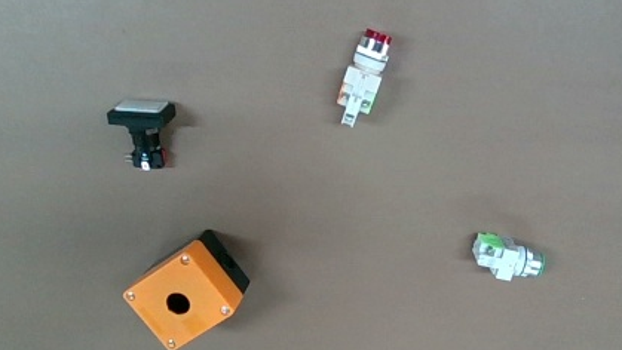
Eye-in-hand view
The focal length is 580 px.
teleop here, will the orange box fit between the pads at 20 cm open? Yes or no? Answer: Yes.
